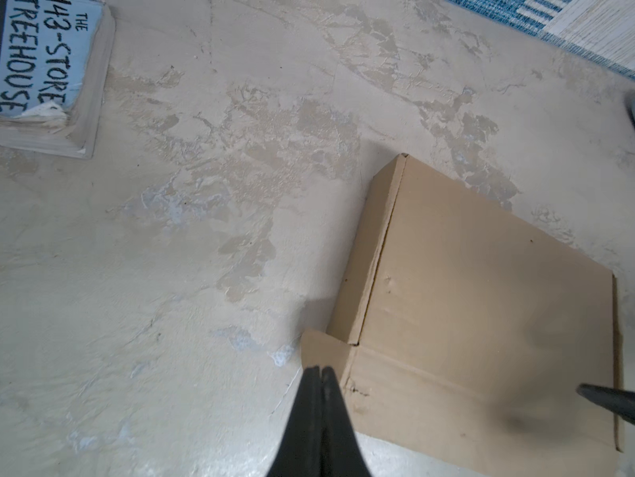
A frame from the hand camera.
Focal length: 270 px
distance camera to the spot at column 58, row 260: 7.8 in.
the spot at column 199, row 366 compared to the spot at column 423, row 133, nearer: The spot at column 199, row 366.
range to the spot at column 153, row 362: 7.9 in.
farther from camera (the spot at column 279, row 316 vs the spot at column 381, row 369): The spot at column 279, row 316.
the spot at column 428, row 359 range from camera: 8.2 in.
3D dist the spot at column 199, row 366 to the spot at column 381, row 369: 5.5 in.
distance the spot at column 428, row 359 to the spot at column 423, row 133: 9.5 in.
